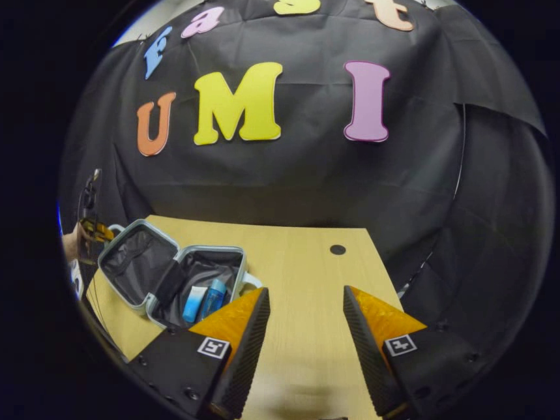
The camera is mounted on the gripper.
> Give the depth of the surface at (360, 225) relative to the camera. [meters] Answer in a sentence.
Relative to the camera, the surface at (360, 225) sits at a depth of 0.836 m.
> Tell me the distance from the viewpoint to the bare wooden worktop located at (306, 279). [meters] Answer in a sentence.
Along the camera's viewing axis, the bare wooden worktop located at (306, 279) is 0.585 m out.
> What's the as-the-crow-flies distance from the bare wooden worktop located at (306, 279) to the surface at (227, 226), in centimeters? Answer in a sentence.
The direct distance between the bare wooden worktop located at (306, 279) and the surface at (227, 226) works out to 45.1 cm.
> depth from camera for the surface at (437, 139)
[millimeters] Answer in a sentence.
The distance from the camera to the surface at (437, 139) is 626 mm.
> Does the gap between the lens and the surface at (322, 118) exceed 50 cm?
yes
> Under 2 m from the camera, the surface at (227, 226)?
yes
